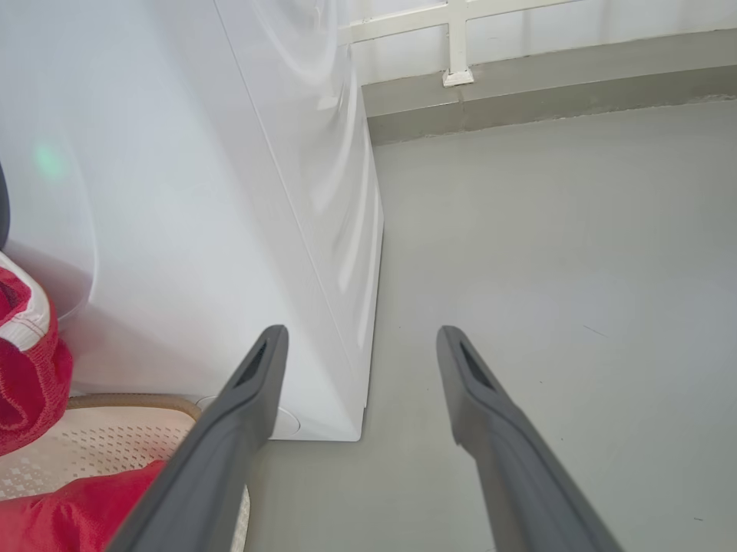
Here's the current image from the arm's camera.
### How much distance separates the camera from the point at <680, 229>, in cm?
From the viewpoint of this photo, the point at <680, 229> is 57.4 cm away.

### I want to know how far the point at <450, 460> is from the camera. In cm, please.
The point at <450, 460> sits 39.6 cm from the camera.

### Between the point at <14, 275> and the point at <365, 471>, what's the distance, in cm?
The actual distance between the point at <14, 275> and the point at <365, 471> is close to 35.7 cm.

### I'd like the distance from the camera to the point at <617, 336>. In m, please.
The range from the camera to the point at <617, 336> is 0.466 m.

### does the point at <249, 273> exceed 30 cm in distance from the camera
No.

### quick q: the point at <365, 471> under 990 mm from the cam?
Yes.

